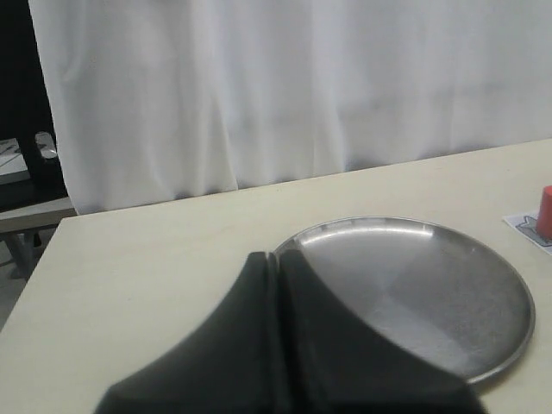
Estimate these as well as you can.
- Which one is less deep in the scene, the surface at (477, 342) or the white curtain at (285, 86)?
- Of the surface at (477, 342) and the white curtain at (285, 86), the one in front from the camera's view is the surface at (477, 342).
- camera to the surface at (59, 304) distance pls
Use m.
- Relative to the camera, the surface at (59, 304) sits at a depth of 0.466 m.
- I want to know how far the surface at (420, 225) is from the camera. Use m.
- From the look of it, the surface at (420, 225) is 0.516 m from the camera.
